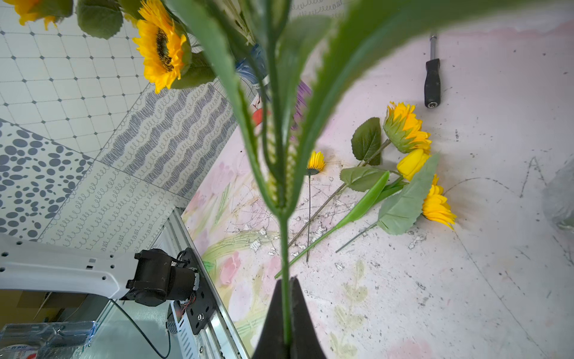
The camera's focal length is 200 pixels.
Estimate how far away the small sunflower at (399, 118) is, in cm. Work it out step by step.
Real size ≈ 7.7 cm
Edges: (391, 102), (415, 148)
Size in pixels = √((415 - 391)² + (148 - 102)²) = 52 px
Depth = focal length · real size / size in pixels = 200 · 7.7 / 52 = 29.6 cm
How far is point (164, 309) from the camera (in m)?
0.508
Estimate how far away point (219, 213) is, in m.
0.548
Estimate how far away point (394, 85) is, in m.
0.388
